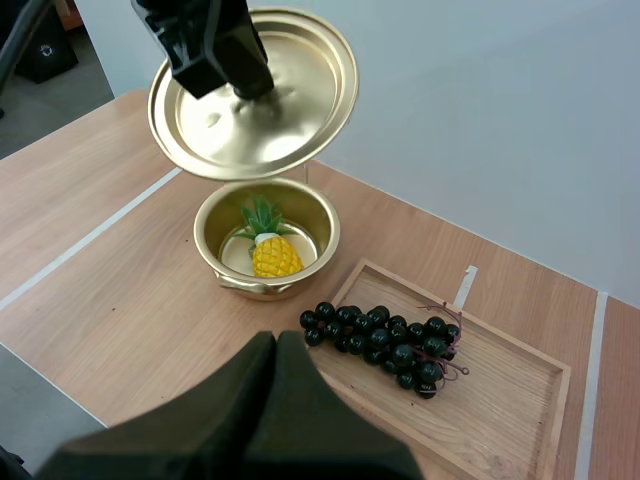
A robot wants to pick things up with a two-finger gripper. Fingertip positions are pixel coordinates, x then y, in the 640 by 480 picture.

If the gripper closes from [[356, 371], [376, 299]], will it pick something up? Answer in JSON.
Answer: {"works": true}

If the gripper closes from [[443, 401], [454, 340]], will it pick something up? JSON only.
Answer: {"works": false, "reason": "finger_hits_object"}

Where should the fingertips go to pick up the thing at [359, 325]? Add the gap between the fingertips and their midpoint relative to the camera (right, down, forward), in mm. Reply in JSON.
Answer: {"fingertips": [[366, 374], [387, 302]], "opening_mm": 89, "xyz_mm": [59, 100, 419]}

